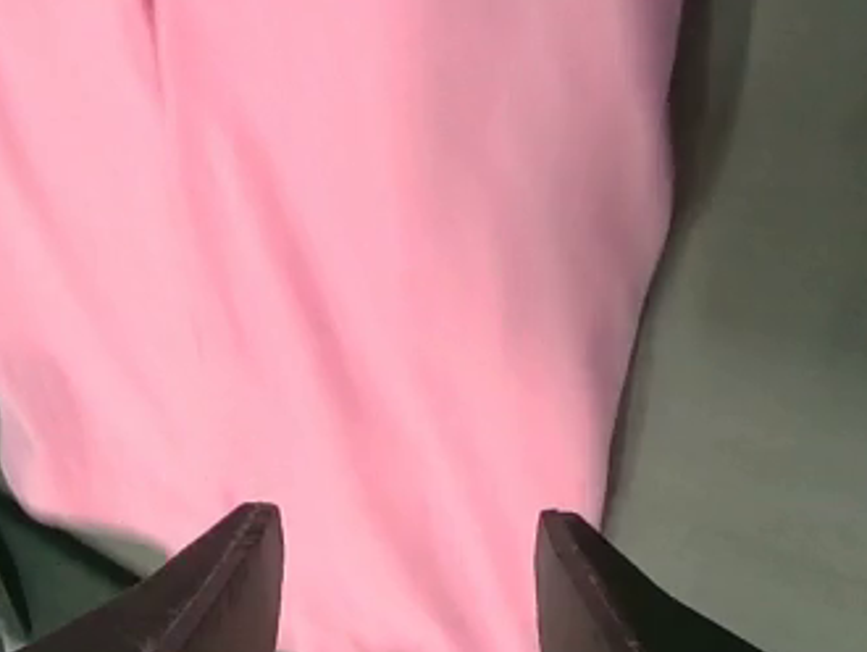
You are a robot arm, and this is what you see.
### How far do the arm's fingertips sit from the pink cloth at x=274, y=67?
0.096m.

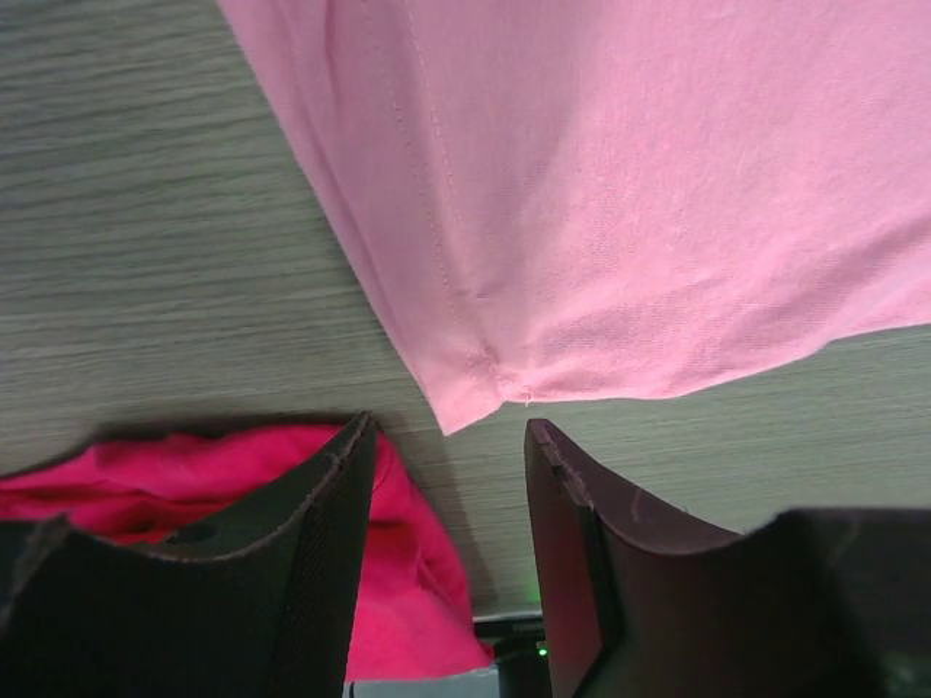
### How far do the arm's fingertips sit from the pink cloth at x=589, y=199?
0.065m.

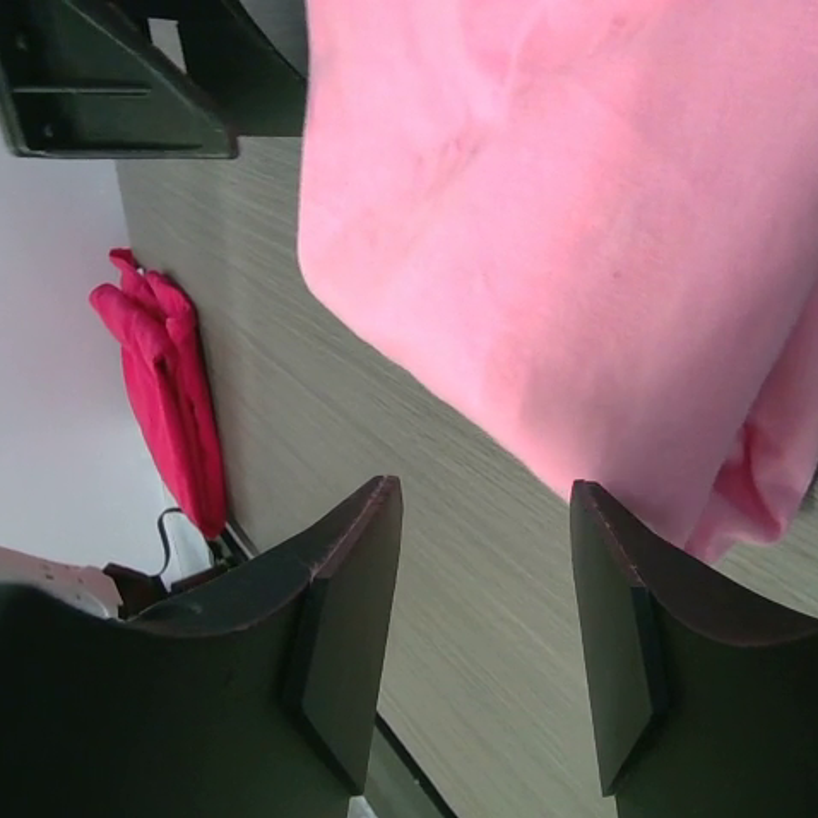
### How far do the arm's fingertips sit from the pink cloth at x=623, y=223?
0.066m.

